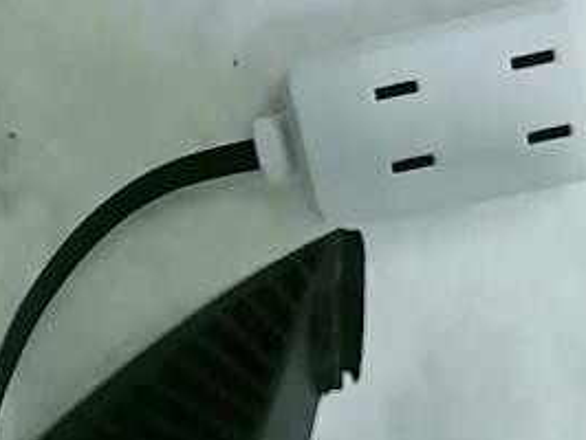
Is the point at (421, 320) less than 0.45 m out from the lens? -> yes
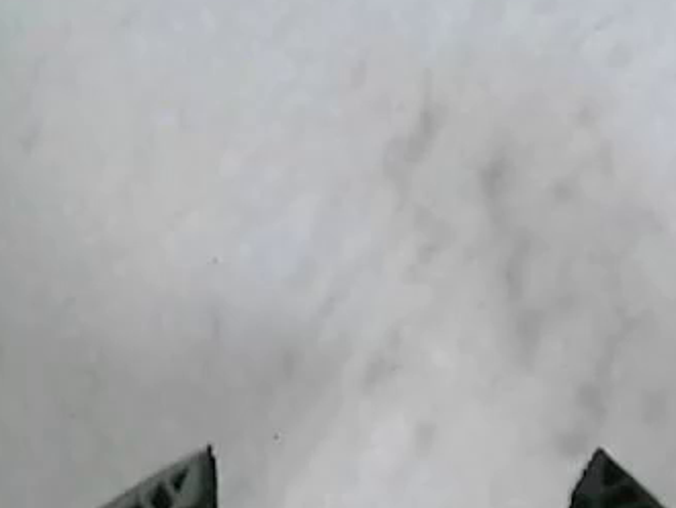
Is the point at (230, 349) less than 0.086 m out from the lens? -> no
